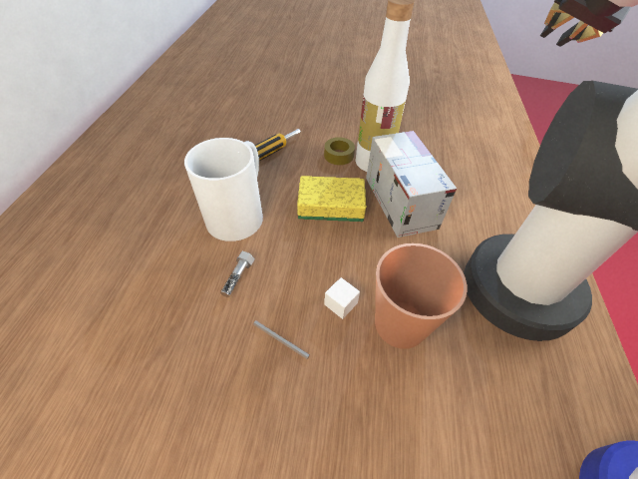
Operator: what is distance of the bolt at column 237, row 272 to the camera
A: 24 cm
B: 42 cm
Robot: B
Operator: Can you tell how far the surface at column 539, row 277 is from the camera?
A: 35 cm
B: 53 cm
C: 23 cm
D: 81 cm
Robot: A
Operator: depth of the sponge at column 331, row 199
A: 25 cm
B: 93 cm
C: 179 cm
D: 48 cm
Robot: D
